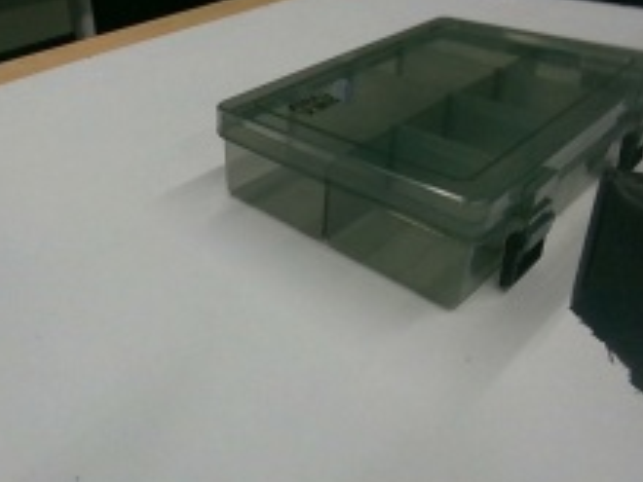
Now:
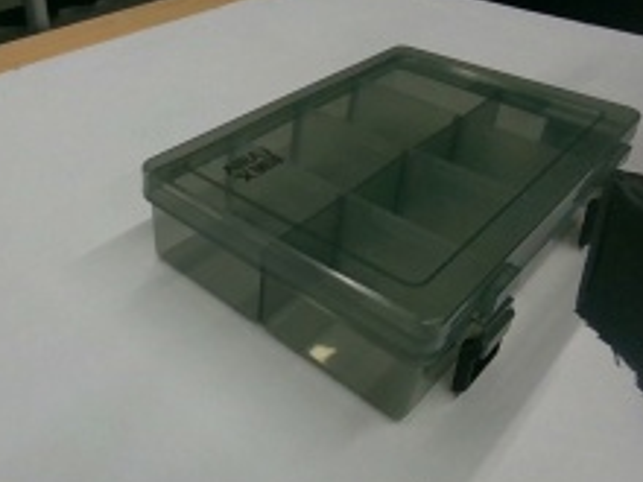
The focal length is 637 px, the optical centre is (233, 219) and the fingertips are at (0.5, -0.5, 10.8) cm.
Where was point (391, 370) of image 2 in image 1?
[445, 269]
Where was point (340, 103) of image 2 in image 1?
[389, 64]
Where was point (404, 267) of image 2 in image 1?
[453, 169]
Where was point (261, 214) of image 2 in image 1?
[327, 139]
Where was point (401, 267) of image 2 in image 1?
[450, 169]
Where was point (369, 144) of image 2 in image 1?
[418, 90]
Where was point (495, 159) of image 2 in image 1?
[532, 98]
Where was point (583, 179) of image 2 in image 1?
[615, 109]
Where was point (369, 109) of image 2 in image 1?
[416, 66]
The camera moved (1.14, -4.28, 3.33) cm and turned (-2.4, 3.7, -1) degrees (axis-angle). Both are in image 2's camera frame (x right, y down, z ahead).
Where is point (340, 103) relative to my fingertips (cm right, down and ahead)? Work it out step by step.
Same point in image 1: (389, 64)
Lens distortion: small
Without the rotation = (389, 64) rotated by (2.4, -3.7, 1) degrees = (350, 40)
Parallax in y = 40 - 103 = -63 px
Pixels from centre = 40 - 219 = -179 px
Depth = (focal length * move down - pixels from centre * move ahead) / parallax = (637 * (-4.28) - (-179) * 3.33) / (-63) = (-2726.36 - (-596.07)) / (-63) = -2130.29 / (-63) = 33.8 cm
Right of the camera = (x - centre x) * depth / focal length = (340 - 233) * 33.8 / 637 = 5.7 cm
Down from the camera = (y - centre y) * depth / focal length = (103 - 219) * 33.8 / 637 = -6.2 cm
From the fingertips = (right, down, depth) - fingertips = (5.7, -6.2, 33.8) - (0.5, -0.5, 10.8) = (5.2, -5.7, 23.0) cm
Would the fingertips close on that exact spot? no
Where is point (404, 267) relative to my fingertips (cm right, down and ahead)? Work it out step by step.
Same point in image 1: (453, 169)
Lens distortion: small
Without the rotation = (453, 169) rotated by (2.4, -3.7, 1) degrees = (410, 147)
Parallax in y = 147 - 267 = -120 px
Pixels from centre = 147 - 219 = -72 px
Depth = (focal length * move down - pixels from centre * move ahead) / parallax = (637 * (-4.28) - (-72) * 3.33) / (-120) = (-2726.36 - (-239.76)) / (-120) = -2486.6 / (-120) = 20.7 cm
Right of the camera = (x - centre x) * depth / focal length = (404 - 233) * 20.7 / 637 = 5.6 cm
Down from the camera = (y - centre y) * depth / focal length = (267 - 219) * 20.7 / 637 = 1.6 cm
From the fingertips = (right, down, depth) - fingertips = (5.6, 1.6, 20.7) - (0.5, -0.5, 10.8) = (5.1, 2.1, 9.9) cm
Would the fingertips close on that exact spot? no
